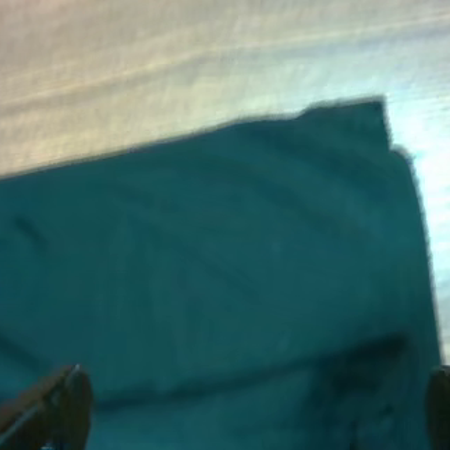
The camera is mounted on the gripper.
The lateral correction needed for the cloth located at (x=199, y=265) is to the left.
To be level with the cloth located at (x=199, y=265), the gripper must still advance 21.1 cm.
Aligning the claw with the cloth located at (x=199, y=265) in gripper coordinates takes 4.2 cm left and 9.1 cm down.
